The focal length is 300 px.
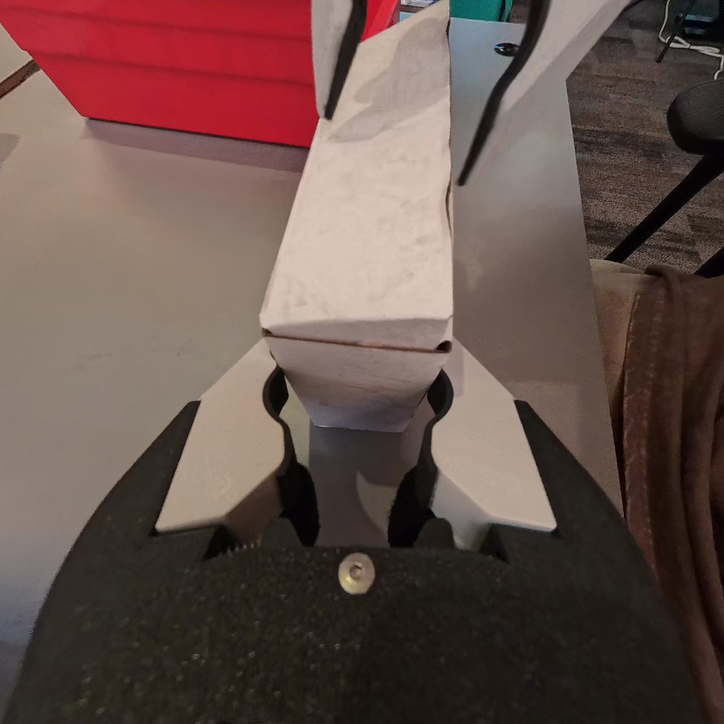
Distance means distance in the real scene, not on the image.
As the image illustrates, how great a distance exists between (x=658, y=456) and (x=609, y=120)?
1.950m

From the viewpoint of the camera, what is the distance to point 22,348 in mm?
195

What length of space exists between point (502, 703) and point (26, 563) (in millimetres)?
217

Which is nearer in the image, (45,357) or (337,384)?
(337,384)

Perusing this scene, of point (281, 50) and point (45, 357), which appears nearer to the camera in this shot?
point (45, 357)

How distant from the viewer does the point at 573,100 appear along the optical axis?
1493 mm

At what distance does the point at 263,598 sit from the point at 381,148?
0.119 m

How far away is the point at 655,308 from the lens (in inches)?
10.06

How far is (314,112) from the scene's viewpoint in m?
0.252

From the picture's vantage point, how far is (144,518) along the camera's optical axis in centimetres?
6.1

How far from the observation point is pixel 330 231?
0.088 meters

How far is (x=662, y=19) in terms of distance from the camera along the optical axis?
1871 mm

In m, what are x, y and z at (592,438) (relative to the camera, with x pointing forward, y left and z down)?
(0.174, -0.132, 0.044)

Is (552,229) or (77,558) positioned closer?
(77,558)

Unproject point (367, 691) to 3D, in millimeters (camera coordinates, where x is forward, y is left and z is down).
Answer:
(38, -1, 42)

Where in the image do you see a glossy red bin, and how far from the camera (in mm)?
[176, 70], 239 mm

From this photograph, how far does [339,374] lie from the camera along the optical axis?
0.101m

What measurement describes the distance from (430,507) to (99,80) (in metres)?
0.409
